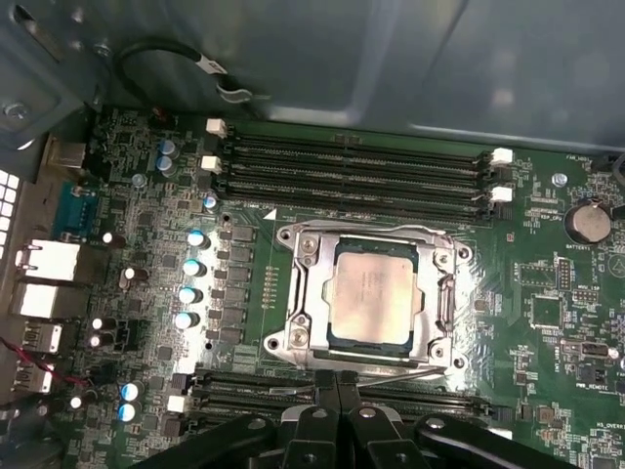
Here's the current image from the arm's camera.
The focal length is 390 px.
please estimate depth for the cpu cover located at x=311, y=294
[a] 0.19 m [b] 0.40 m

a

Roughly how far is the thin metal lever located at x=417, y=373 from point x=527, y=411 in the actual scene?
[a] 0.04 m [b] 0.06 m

b

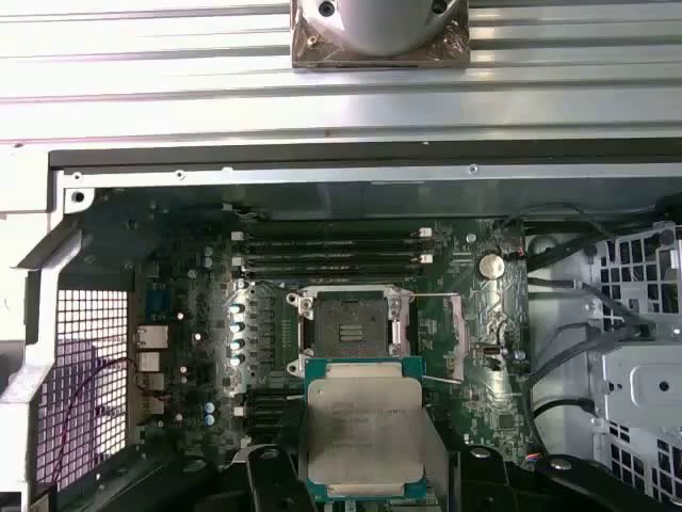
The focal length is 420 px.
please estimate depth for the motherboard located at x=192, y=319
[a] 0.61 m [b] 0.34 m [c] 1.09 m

b

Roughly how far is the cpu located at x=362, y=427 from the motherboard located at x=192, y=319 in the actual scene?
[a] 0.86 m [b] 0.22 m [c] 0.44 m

b

